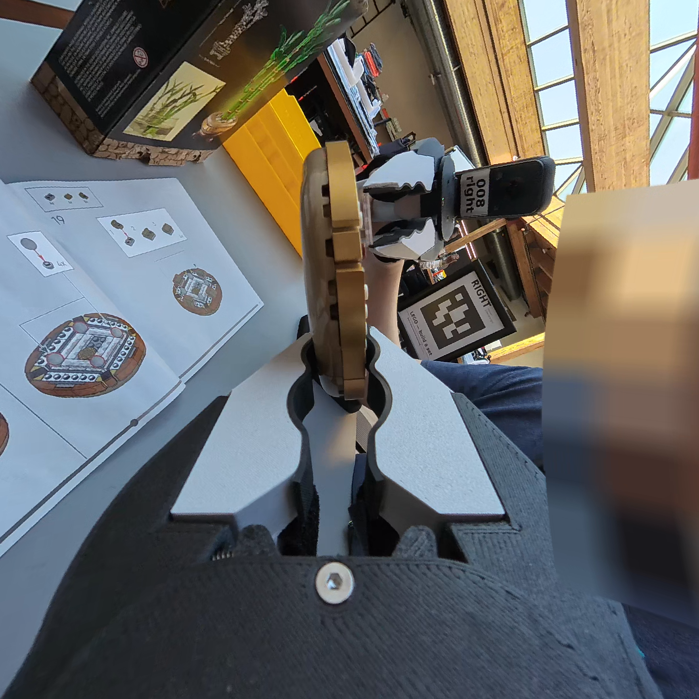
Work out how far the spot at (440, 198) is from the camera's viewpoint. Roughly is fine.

about 29 centimeters

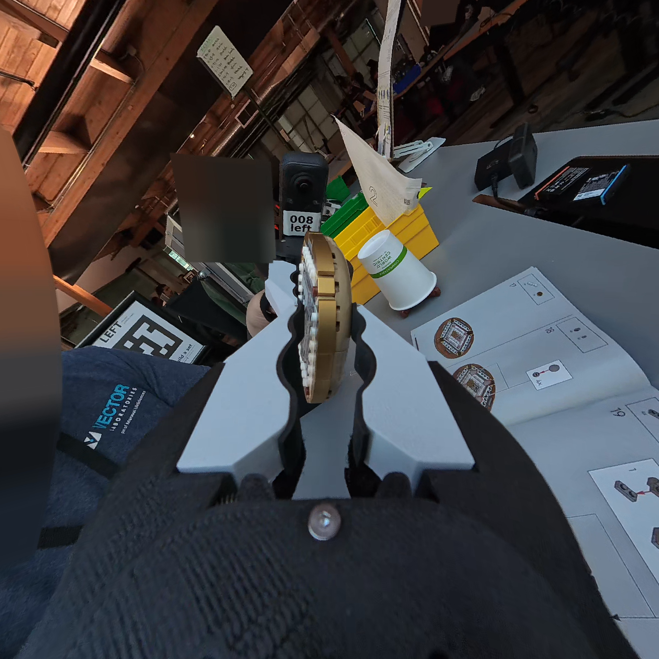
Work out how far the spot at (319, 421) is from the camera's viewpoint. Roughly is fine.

about 45 centimeters

